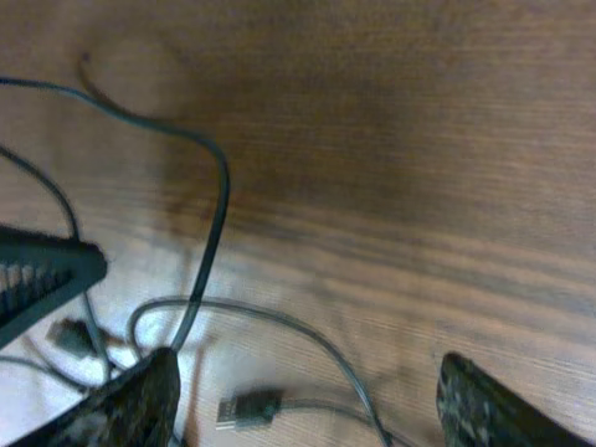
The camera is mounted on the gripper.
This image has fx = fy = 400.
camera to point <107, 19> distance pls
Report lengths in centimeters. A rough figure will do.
23cm

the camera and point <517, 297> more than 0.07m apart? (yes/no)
yes

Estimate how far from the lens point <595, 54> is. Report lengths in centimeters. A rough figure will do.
13cm

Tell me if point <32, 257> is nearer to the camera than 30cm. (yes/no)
yes

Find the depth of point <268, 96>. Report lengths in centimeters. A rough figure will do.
18cm

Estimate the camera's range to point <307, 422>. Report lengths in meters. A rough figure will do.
0.18m

